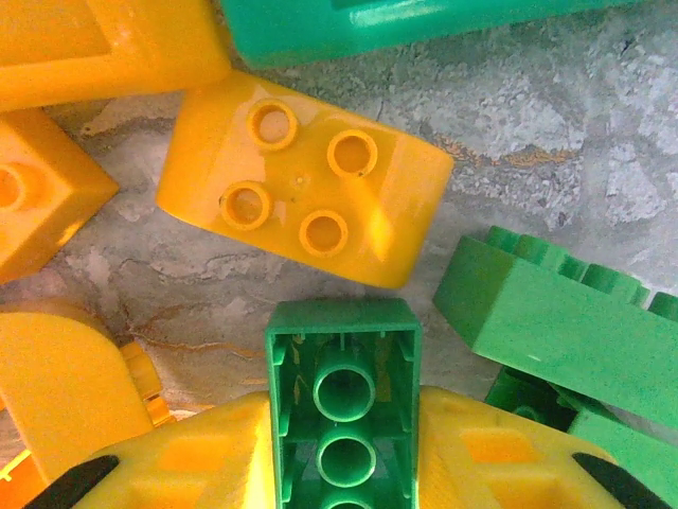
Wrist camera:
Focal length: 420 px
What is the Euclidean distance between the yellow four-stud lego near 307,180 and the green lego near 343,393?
My estimate is 4.9 cm.

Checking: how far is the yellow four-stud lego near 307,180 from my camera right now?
8.1 cm from the camera.

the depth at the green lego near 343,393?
Close to 9.4 cm.

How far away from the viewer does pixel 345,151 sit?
Estimated at 8.0 cm.

